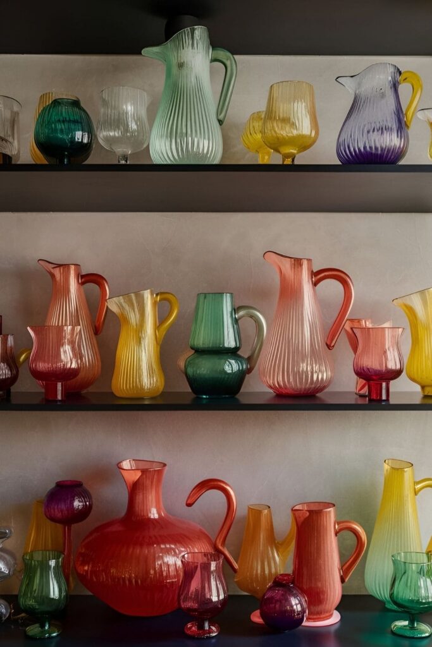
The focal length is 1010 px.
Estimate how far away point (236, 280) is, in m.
2.01
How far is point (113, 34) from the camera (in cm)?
191.8
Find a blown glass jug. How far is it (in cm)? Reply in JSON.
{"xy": [147, 544], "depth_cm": 180.0}
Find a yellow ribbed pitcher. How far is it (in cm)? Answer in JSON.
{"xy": [140, 343], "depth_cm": 186.8}
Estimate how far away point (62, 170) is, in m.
1.76
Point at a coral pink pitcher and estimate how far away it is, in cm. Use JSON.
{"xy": [301, 329], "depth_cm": 184.8}
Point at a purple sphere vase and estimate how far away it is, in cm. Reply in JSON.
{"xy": [68, 513], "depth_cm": 186.4}
